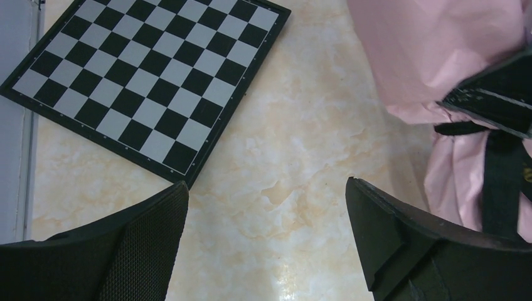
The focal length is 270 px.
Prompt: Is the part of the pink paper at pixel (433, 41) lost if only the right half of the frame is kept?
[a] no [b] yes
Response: [a] no

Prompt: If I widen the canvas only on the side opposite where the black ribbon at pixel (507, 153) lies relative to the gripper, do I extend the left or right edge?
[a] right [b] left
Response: [b] left

